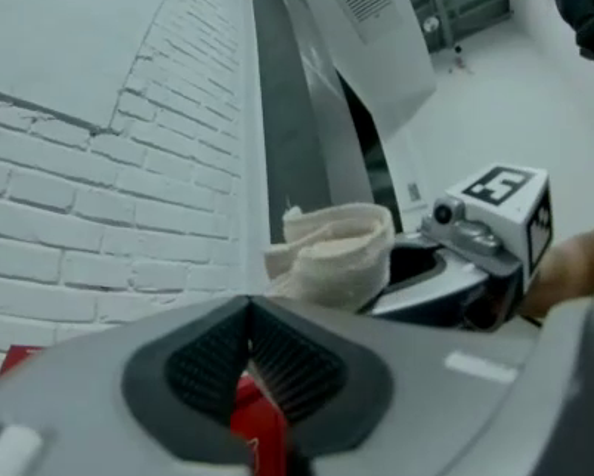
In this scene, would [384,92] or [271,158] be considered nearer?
[271,158]

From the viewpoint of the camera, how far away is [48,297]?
223 millimetres

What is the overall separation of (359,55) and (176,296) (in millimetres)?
2606

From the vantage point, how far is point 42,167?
0.688ft

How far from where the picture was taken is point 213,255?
51.4 centimetres

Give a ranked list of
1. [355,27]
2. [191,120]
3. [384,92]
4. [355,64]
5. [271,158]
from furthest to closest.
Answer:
[384,92]
[355,64]
[355,27]
[271,158]
[191,120]

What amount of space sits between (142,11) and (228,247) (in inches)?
30.72

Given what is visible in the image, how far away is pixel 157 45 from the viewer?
39.5 cm

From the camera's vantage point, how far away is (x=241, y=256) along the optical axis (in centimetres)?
58.9

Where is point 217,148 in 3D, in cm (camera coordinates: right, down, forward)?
(-21.5, -24.9, 55.9)

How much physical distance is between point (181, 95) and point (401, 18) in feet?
7.503

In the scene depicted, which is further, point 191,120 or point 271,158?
point 271,158

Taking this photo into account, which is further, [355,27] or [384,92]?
[384,92]

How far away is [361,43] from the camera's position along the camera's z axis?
1712 millimetres

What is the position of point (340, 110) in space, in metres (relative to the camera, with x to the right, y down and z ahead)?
(0.192, -0.487, 0.797)

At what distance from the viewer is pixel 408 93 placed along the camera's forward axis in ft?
8.040

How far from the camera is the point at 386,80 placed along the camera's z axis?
86.82 inches

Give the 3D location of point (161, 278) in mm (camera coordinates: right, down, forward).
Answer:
(-266, 94, 402)

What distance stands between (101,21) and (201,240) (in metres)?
0.652

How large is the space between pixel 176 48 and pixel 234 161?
420 millimetres

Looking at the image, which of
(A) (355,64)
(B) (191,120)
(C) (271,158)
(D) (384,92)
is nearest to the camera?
(B) (191,120)

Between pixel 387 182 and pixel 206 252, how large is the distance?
9.125ft

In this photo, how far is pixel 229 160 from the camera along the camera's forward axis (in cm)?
59.3
